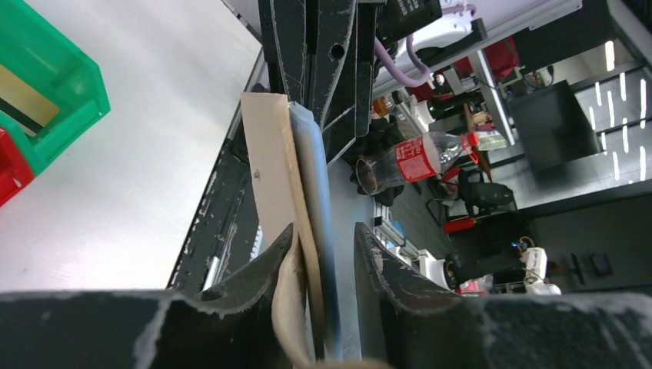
(1) Checking alignment with the red plastic bin seen at [17, 176]: does the arm go left or right?
Solution: left
(2) How far left or right of the fingertips is the green plastic bin seen at [41, 57] (centimeters)?
Solution: 30.9 cm left
(3) Depth estimate for the green plastic bin seen at [41, 57], please. In centimeters, please.
Solution: 35.7 cm
(4) Quick check: fingertips to the red plastic bin seen at [17, 176], along the approach axis, how far (centimeters)?
Solution: 12.6 cm
